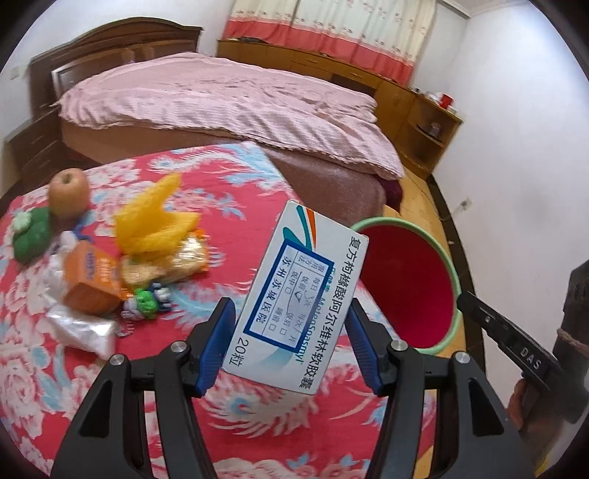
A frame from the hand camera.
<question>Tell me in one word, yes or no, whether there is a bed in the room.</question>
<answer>Yes</answer>
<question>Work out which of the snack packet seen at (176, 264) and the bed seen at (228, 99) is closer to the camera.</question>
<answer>the snack packet</answer>
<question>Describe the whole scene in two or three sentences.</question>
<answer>A black gripper with blue pads holds a white box with Chinese writing above a table covered in a red floral cloth. Several small items sit on the left side of the table, including a tan round object and a yellow one. Behind the table are a bed with a pale pink cover, a wooden cabinet and a red and white curtain.</answer>
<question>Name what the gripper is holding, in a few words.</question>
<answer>A white box with Chinese writing</answer>
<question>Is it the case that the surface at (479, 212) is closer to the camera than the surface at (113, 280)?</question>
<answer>no</answer>
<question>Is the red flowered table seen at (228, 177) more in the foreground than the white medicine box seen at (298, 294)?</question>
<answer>no</answer>
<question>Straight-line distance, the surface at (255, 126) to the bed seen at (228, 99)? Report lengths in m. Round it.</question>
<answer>0.26 metres</answer>
